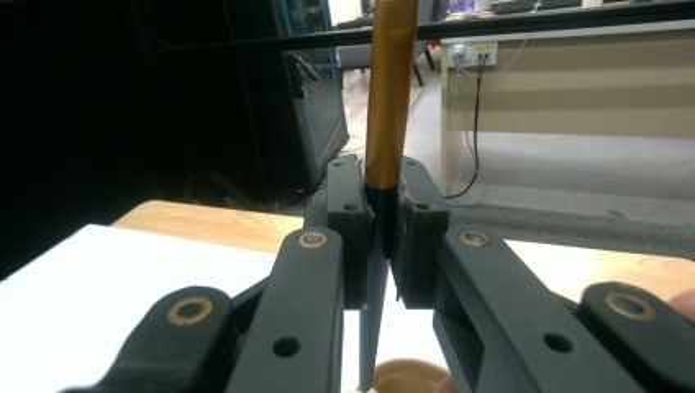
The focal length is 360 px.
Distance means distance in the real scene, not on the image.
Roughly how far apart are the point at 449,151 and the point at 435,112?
107.4 centimetres

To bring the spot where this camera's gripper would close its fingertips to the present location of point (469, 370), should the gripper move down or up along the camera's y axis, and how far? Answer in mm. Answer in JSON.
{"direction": "down", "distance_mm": 27}

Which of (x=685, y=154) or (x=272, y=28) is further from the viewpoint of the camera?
(x=685, y=154)

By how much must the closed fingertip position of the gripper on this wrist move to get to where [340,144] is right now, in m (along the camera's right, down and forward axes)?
(-0.050, -0.318, 2.052)

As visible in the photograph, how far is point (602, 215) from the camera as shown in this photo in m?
1.428

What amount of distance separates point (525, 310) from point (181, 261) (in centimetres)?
46.8

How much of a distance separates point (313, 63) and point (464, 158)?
0.896 metres

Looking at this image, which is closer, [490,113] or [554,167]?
[490,113]

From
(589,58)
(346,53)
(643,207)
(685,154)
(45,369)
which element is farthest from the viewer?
(346,53)

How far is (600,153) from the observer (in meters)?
1.823

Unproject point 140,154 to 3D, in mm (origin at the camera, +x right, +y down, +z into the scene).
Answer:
(-796, -160, 1364)

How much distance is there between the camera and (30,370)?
13.49 inches

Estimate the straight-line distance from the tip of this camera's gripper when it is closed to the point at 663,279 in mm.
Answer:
394

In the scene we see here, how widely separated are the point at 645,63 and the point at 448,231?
1489 millimetres

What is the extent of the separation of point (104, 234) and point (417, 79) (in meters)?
3.238

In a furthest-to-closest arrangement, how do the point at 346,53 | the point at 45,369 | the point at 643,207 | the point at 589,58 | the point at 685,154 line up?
the point at 346,53 > the point at 685,154 > the point at 643,207 > the point at 589,58 > the point at 45,369

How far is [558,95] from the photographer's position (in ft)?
4.226

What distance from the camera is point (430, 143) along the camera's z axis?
217.2 cm

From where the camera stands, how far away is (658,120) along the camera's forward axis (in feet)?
3.995

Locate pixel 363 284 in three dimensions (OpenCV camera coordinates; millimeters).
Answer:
(4, 22, 88)

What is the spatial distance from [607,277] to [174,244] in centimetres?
51.6

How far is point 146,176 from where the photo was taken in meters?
1.403

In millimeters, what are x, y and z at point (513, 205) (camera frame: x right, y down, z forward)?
(738, 41, 1571)

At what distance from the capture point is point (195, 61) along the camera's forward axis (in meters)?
1.302

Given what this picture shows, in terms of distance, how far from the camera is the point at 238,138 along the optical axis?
1436 mm

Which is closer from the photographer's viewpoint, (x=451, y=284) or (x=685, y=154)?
(x=451, y=284)

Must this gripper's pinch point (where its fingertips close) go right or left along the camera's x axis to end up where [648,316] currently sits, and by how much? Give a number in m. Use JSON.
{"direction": "right", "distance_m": 0.040}
